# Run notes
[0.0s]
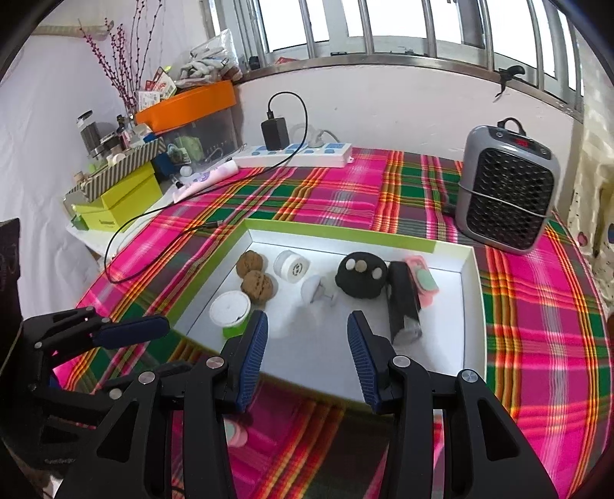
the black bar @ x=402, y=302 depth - 0.159 meters
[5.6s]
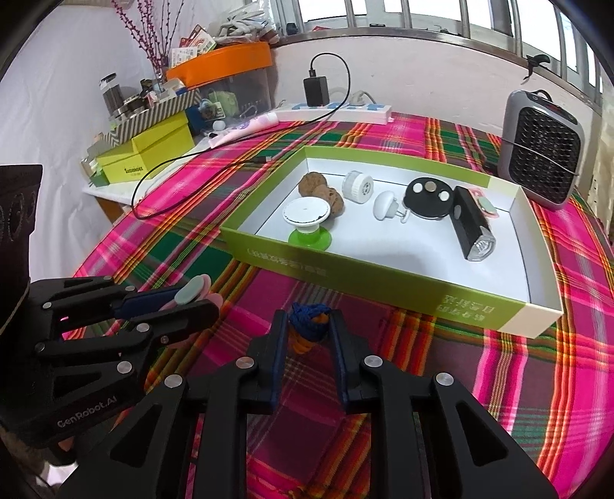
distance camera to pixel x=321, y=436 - 0.095 meters
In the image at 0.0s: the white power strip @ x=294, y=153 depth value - 0.417 meters
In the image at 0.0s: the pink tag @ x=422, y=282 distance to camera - 0.174 meters
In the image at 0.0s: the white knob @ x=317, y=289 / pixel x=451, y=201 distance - 0.250 meters
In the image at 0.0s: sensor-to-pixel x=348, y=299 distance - 0.201 meters
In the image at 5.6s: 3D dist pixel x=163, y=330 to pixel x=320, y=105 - 0.485 meters
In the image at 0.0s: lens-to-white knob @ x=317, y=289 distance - 0.190 meters
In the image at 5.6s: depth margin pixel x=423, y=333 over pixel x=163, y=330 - 0.024 meters
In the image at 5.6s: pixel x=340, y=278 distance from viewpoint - 0.141 meters
